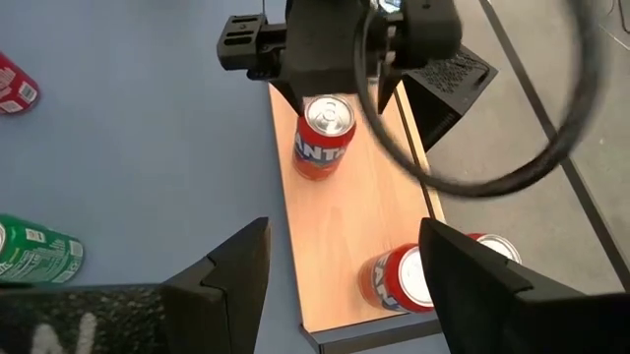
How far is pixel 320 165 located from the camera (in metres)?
0.389

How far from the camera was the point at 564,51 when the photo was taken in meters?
1.966

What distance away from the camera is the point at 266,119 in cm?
50.9

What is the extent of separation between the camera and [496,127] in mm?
1660

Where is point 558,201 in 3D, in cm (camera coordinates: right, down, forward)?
(116.9, 10.8, 154.4)

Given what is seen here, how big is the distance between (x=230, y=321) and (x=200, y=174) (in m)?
0.427

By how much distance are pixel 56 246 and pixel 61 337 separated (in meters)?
0.410

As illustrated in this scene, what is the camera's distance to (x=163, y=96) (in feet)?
1.632

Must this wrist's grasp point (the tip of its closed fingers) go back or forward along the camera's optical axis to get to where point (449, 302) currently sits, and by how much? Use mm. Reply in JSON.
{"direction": "back", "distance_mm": 24}

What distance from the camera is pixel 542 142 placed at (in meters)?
1.669

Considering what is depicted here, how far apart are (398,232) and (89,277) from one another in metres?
0.397

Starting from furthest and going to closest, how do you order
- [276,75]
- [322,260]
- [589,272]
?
[589,272], [322,260], [276,75]

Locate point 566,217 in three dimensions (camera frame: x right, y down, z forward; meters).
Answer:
(1.186, 0.186, 1.515)

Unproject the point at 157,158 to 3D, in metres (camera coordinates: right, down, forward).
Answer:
(-0.235, -0.029, 0.460)

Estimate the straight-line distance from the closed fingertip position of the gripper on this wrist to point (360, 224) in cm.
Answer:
32.2

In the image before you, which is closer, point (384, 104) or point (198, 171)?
point (384, 104)

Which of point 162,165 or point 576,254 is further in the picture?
point 576,254

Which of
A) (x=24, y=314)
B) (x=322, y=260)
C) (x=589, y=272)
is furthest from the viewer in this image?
(x=589, y=272)

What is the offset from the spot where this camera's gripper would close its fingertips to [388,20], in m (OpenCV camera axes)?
(0.041, -0.137, 0.127)

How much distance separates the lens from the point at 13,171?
0.424m

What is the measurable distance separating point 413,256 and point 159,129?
0.401m

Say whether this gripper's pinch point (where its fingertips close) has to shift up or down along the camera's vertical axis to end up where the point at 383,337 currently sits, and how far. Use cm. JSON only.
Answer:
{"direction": "down", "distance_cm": 11.1}

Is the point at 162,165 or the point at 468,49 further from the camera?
the point at 468,49

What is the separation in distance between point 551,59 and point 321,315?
227.3 centimetres

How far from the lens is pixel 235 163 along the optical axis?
475 millimetres

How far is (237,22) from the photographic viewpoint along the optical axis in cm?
26.1

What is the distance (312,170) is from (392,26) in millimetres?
207
